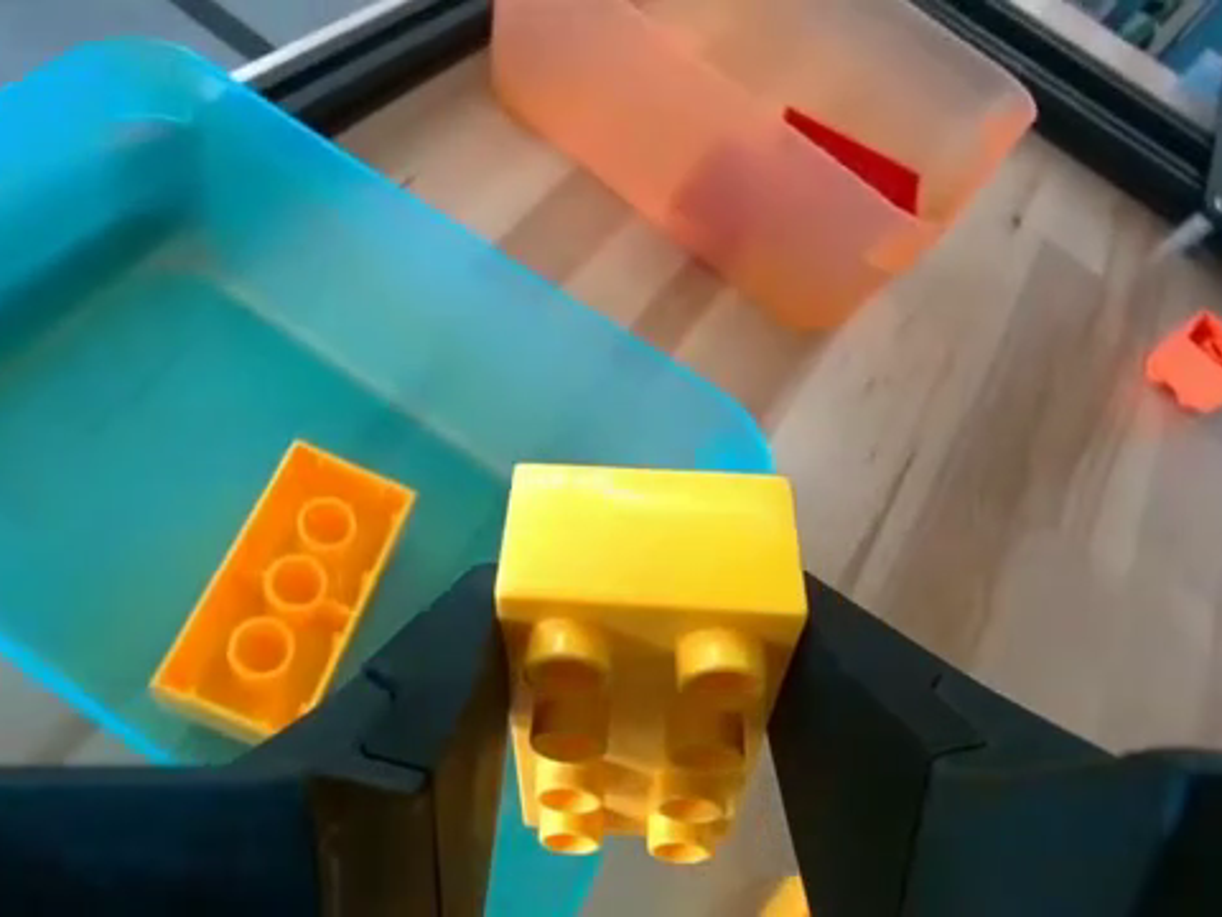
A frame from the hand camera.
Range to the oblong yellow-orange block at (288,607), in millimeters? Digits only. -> 180
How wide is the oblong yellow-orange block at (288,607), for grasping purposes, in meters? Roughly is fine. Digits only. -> 0.03
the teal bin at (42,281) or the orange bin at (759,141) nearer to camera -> teal bin
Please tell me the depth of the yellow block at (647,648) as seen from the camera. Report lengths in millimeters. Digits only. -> 87
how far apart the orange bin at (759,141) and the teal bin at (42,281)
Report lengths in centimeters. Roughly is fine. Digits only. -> 21
